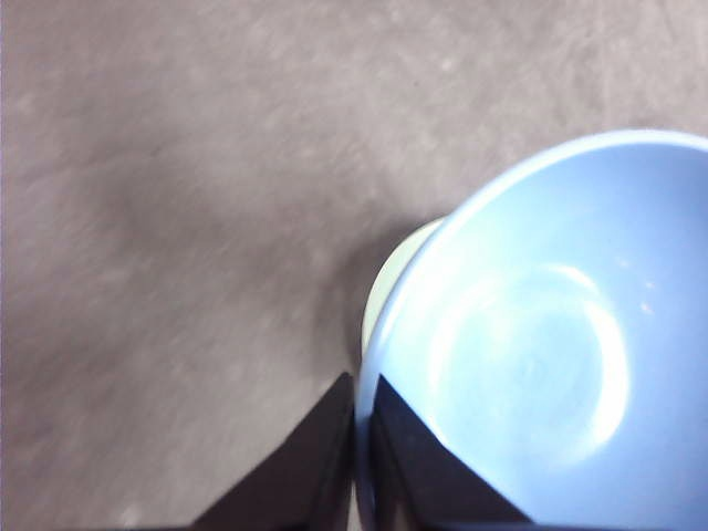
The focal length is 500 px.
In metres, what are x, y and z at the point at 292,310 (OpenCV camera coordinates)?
(-0.046, 0.029, 0.333)

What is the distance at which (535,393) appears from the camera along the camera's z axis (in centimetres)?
16.2

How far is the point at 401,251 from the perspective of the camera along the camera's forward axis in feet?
1.118

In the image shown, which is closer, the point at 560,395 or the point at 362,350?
the point at 560,395

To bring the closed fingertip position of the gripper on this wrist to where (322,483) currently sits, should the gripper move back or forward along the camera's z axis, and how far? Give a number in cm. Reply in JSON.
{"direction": "back", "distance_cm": 4.6}

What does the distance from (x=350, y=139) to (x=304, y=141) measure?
0.037m

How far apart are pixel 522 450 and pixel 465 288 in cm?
5.5

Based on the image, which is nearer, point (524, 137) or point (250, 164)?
point (250, 164)

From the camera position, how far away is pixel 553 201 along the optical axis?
0.141 m

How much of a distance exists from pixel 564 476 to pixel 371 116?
1.041 ft

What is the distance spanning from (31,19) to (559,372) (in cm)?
41.3

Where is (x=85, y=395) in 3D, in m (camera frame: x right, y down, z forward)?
(-0.155, 0.072, 0.282)

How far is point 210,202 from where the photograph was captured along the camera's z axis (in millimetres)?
344

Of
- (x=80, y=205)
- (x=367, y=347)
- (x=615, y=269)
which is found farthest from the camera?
(x=80, y=205)

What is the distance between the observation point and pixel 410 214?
0.385 m

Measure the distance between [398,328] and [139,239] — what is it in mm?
238

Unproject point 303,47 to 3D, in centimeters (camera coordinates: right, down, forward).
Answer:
(-4.8, -18.0, 41.5)

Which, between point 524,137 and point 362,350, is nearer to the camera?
point 362,350

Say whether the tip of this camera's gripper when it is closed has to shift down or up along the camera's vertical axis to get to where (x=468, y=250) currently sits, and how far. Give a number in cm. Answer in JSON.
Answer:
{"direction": "up", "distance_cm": 3.4}

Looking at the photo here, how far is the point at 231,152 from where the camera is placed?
36.2 centimetres

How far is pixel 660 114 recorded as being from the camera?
0.512m

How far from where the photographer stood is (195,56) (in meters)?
0.382

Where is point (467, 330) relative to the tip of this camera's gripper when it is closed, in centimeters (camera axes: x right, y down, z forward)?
(3.2, -0.9, 3.6)

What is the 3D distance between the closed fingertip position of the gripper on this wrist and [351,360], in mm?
211

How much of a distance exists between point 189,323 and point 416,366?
20.3 cm

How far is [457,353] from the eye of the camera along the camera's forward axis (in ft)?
0.519

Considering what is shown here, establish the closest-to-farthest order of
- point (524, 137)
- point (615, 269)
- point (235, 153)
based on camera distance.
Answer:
point (615, 269) < point (235, 153) < point (524, 137)
